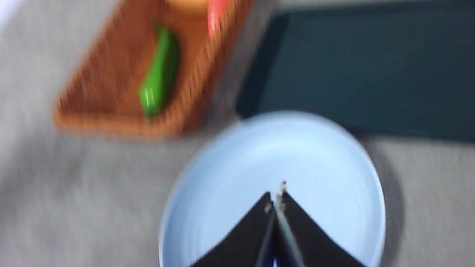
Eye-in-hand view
If you stood beside the camera facing the same way as the lens, which side is the wicker basket at pixel <99, 101> on, left or right? Return JSON. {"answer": "left"}
For the shortest reach from an image edge to the wicker basket at pixel <99, 101>, should the arm enter from the left or right edge? Return JSON. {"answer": "left"}
After giving the photo a quarter turn to the right, is the gripper above or below the long glossy green pepper at pixel <157, 82>? Return JSON. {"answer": "below"}
